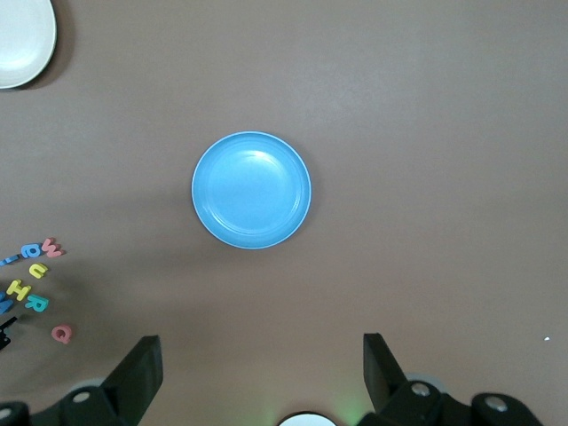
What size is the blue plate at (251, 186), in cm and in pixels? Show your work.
Actual size ≈ 19.7 cm
Edges: (209, 148), (293, 232)
Size in the image = √((293 - 209)² + (232 - 148)²) = 119 px
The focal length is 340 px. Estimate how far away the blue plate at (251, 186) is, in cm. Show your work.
Distance = focal length × actual size / size in the image = 340 × 19.7 / 119 = 56.3 cm
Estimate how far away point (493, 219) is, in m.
0.612
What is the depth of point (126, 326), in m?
0.649
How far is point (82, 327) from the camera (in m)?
0.648
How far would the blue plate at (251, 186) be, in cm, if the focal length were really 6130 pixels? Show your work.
Distance = focal length × actual size / size in the image = 6130 × 19.7 / 119 = 1014.8 cm
